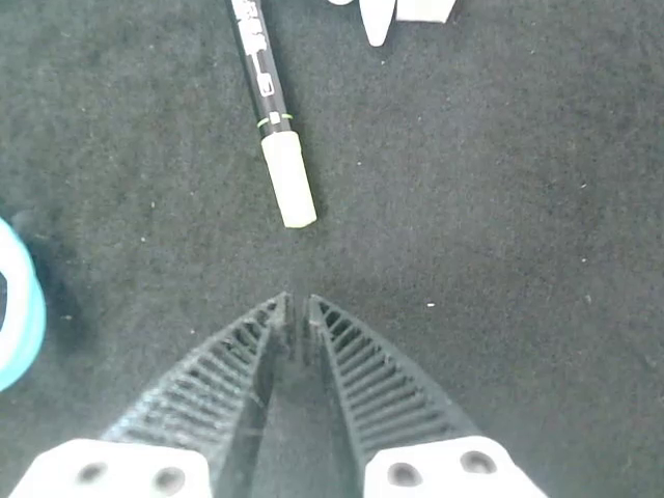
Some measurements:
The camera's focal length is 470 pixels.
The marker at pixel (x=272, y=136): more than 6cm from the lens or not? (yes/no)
yes
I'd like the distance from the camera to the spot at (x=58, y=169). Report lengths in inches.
roughly 5.6in
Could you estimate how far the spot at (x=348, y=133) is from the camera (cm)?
roughly 14.4cm
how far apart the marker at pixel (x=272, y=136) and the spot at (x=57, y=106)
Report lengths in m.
roughly 0.067m
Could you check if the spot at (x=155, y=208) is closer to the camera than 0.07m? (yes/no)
no
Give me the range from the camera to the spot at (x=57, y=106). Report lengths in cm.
roughly 14.3cm
